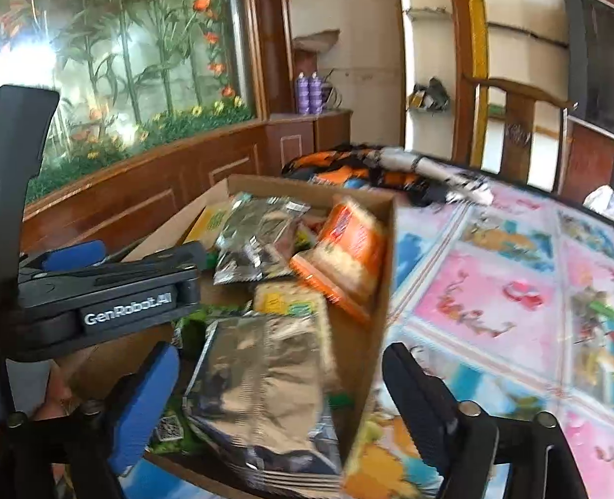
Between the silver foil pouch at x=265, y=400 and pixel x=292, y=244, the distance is 132 millimetres.
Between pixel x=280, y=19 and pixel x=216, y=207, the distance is 1474 millimetres.
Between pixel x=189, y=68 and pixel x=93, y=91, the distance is 429 millimetres.
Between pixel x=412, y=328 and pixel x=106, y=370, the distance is 224 millimetres.
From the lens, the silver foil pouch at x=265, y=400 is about 114 millimetres away.
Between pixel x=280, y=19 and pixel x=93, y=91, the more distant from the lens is pixel x=280, y=19.
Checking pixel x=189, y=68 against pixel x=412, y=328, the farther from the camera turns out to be pixel x=189, y=68.
